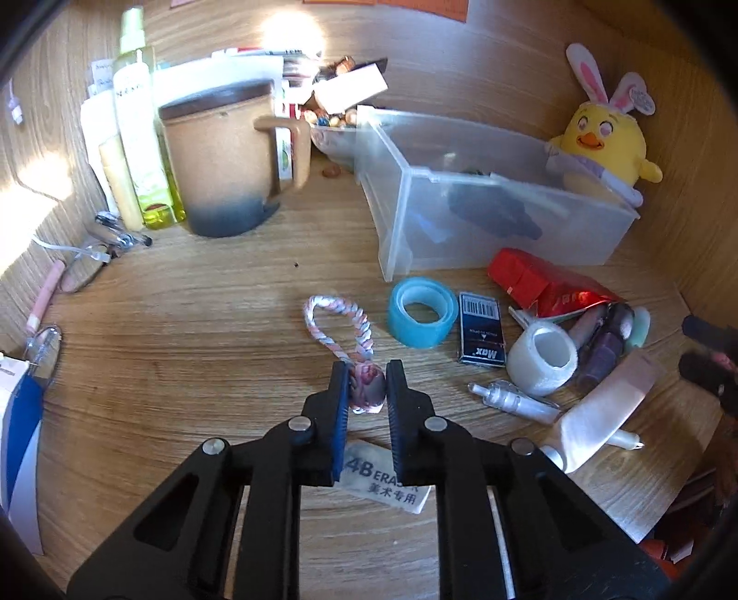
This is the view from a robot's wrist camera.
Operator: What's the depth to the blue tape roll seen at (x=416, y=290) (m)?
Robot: 0.162 m
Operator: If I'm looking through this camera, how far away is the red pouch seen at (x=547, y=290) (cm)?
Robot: 14.0 cm
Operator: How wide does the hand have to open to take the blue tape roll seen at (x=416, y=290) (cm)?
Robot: 3.6 cm
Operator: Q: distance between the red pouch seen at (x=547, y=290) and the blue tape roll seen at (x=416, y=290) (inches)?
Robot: 3.1 in
